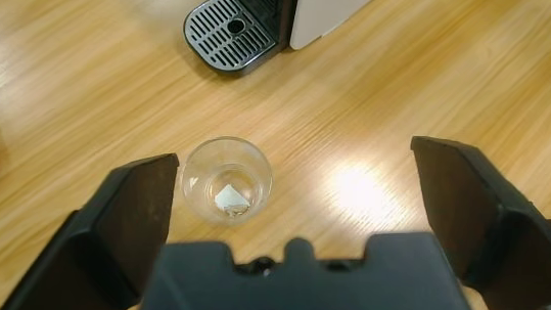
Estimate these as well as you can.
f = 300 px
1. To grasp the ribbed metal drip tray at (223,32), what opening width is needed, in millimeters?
82 millimeters.
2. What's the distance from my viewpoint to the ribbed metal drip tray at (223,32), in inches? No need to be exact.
13 inches.
